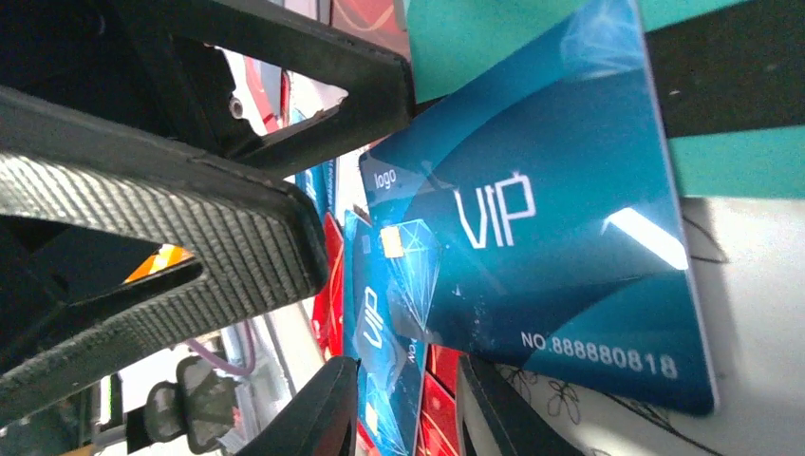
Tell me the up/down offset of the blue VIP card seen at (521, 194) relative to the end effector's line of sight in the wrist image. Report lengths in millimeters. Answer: up by 48
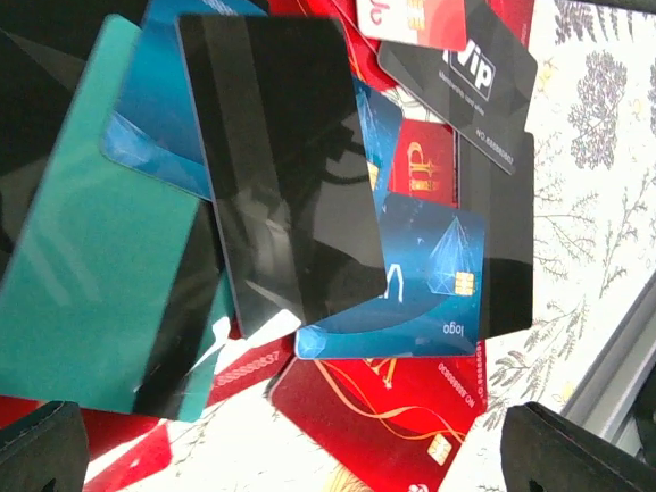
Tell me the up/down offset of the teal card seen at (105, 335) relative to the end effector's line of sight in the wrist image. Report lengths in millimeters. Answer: up by 7
